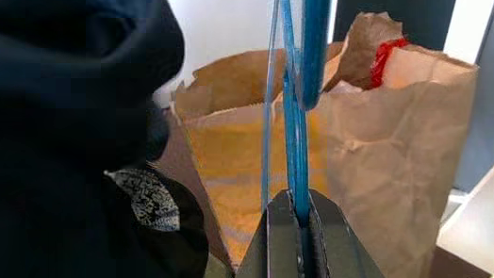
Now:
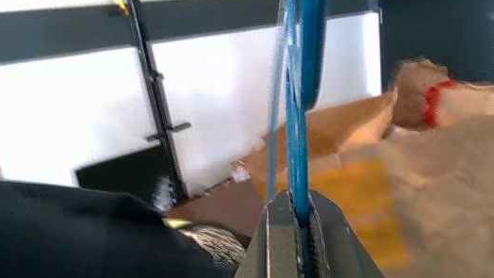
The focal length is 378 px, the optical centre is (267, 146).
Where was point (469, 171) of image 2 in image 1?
[405, 138]
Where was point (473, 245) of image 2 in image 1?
[394, 212]
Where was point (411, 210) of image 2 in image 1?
[340, 173]
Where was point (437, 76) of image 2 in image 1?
[391, 32]
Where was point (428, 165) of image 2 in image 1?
[366, 127]
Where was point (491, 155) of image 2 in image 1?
[429, 125]
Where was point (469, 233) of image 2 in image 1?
[393, 200]
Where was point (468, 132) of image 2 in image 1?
[411, 98]
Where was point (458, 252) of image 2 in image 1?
[379, 218]
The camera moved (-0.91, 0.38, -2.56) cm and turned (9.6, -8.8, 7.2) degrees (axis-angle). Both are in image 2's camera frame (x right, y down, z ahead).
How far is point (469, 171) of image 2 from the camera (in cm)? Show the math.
In image 1: (405, 138)
Lens distortion: small
Without the rotation = (405, 138) rotated by (-9.6, 8.8, -7.2) degrees = (478, 181)
Shift in y = 181 - 171 = 10 px
Pixels from centre = 181 - 146 = 35 px
Depth = (focal length * move down - pixels from centre * move ahead) / shift = (378 * 0.38 - 35 * (-2.56)) / 10 = (143.64 - (-89.6)) / 10 = 233.24 / 10 = 23.3 cm
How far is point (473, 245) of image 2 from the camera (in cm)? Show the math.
In image 1: (394, 212)
Lens distortion: small
Without the rotation = (394, 212) rotated by (-9.6, 8.8, -7.2) degrees = (483, 264)
Shift in y = 264 - 245 = 19 px
Pixels from centre = 264 - 146 = 118 px
Depth = (focal length * move down - pixels from centre * move ahead) / shift = (378 * 0.38 - 118 * (-2.56)) / 19 = (143.64 - (-302.08)) / 19 = 445.72 / 19 = 23.5 cm
